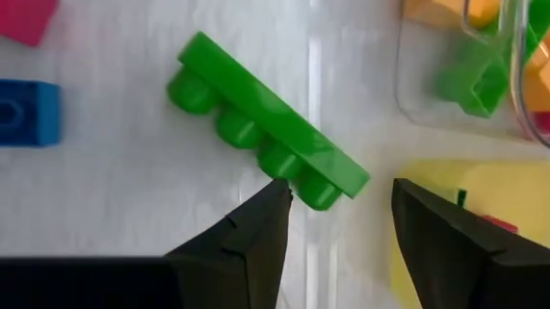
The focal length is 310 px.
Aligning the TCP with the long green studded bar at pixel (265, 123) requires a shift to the left.
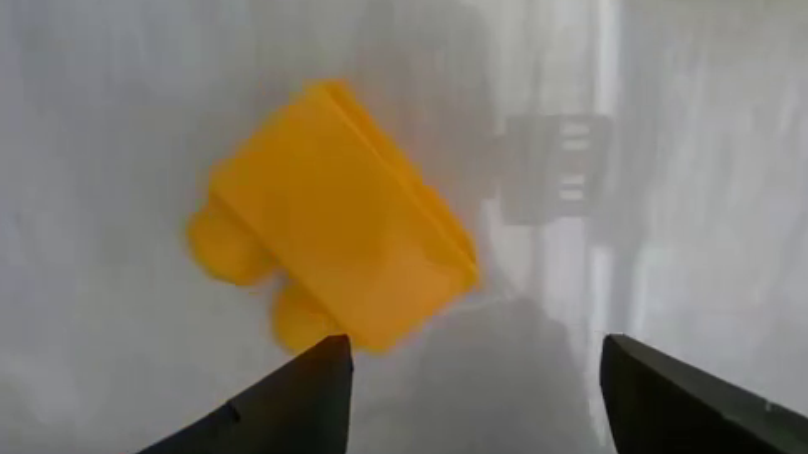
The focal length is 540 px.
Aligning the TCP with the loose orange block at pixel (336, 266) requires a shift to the left.
